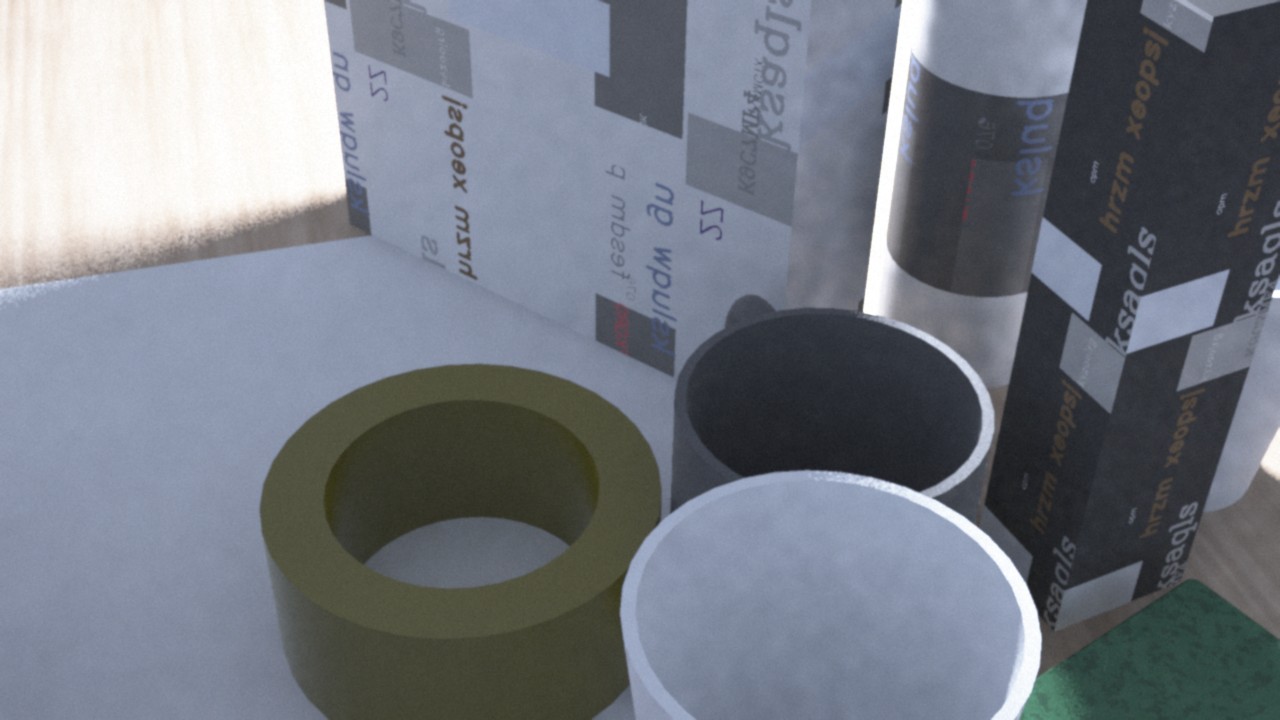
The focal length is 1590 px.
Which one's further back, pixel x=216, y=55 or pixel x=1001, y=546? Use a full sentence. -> Between pixel x=216, y=55 and pixel x=1001, y=546, the more distant from the lens is pixel x=216, y=55.
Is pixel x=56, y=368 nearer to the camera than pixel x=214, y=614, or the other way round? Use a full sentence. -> Of pixel x=56, y=368 and pixel x=214, y=614, the one nearer the lens is pixel x=214, y=614.
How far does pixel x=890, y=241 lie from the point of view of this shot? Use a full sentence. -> From where the picture was taken, pixel x=890, y=241 is about 55 cm away.
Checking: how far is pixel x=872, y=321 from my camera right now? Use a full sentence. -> The range from the camera to pixel x=872, y=321 is 46 cm.
